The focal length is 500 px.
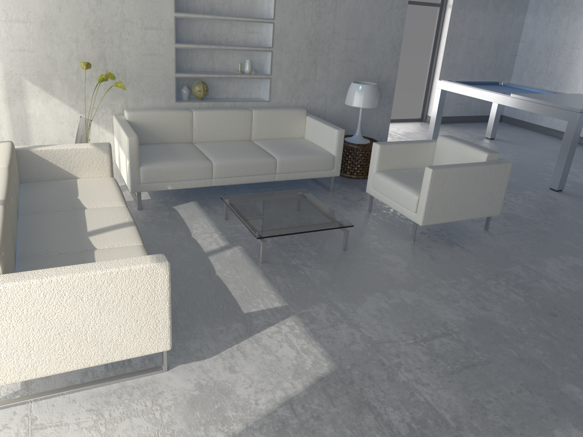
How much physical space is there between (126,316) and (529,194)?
4368 millimetres

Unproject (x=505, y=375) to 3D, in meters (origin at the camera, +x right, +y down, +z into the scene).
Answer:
(1.04, 0.76, 2.45)

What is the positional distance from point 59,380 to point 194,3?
3544 mm

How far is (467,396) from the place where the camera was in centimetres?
229

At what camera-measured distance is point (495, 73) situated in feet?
27.1

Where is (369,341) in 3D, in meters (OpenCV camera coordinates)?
(0.41, 0.64, 2.62)

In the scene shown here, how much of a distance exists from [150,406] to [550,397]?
5.90 ft

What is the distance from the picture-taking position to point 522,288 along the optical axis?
129 inches

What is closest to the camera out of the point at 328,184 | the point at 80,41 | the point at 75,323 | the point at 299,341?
the point at 75,323

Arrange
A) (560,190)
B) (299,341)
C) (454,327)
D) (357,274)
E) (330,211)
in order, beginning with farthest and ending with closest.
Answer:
1. (560,190)
2. (330,211)
3. (357,274)
4. (454,327)
5. (299,341)

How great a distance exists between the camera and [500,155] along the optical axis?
6.50m

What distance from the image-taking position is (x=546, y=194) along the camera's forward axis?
16.8 feet

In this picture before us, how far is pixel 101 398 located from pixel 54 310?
1.55ft

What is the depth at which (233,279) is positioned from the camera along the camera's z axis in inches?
122

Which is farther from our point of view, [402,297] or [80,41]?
[80,41]

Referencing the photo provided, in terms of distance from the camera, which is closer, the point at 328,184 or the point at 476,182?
the point at 476,182

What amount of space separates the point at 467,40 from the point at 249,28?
4355 mm

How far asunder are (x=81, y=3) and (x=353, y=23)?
99.4 inches

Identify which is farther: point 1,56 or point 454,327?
point 1,56

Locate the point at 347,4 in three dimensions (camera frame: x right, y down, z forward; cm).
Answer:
(55, -210, 495)

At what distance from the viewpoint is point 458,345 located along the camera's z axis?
265 cm

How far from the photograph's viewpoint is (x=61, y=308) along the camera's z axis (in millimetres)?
1914

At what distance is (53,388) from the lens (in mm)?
2149
